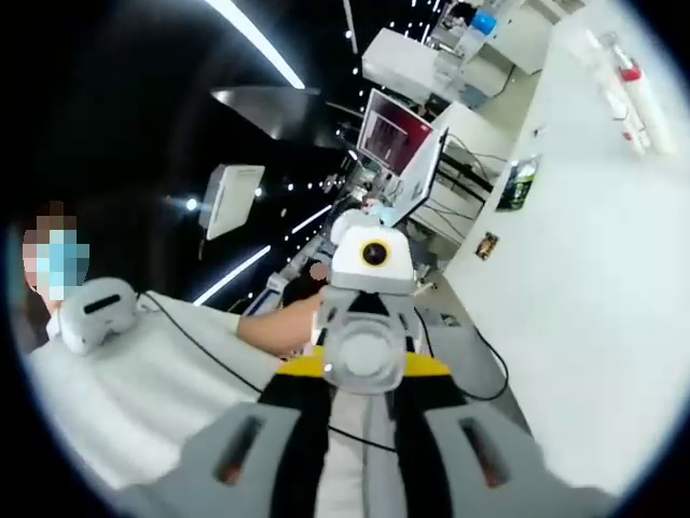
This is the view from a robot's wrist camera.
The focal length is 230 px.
Operator: If I'm looking through this camera, how far away is pixel 353,340 in meters? Return JSON.
Robot: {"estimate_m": 0.096}
Operator: Guess how far pixel 539,358 is from the lens. I need it in meters. Return JSON.
Robot: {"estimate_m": 0.200}
Operator: Which is closer to the camera if you compare pixel 529,199 and pixel 384,232? Return JSON.
Robot: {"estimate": "pixel 384,232"}
Operator: For this image, determine the depth of pixel 499,251. I need it in meters. Return JSON.
Robot: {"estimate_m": 0.400}
Operator: What's the depth to pixel 221,245 in meters? Return JSON.
Robot: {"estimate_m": 3.250}
Operator: Give me the depth of pixel 499,154. I need it in meters. Return JSON.
Robot: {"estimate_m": 1.715}
